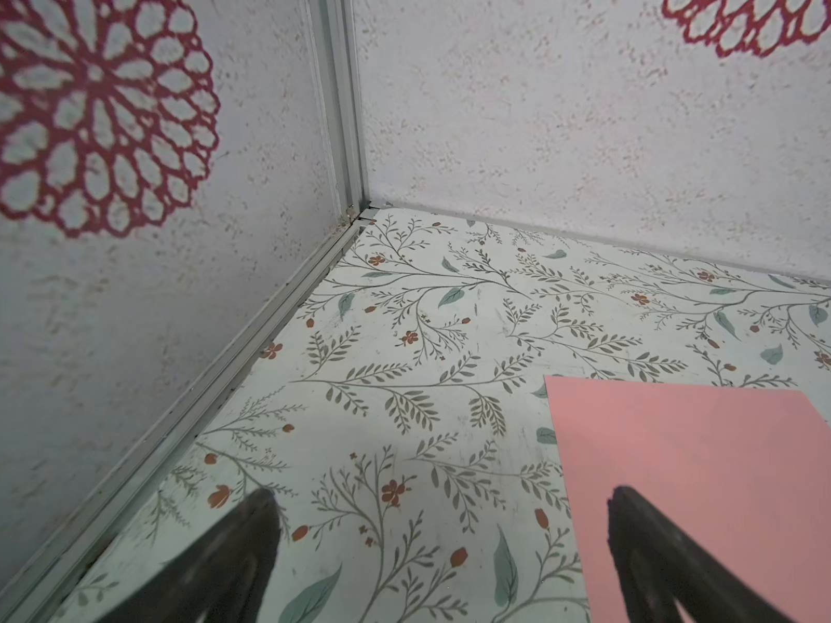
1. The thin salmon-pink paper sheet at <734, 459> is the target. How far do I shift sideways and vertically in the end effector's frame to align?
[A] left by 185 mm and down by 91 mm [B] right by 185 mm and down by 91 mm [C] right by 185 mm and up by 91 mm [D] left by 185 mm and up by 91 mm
B
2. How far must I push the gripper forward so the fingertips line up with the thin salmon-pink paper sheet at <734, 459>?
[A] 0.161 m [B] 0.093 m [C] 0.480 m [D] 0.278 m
B
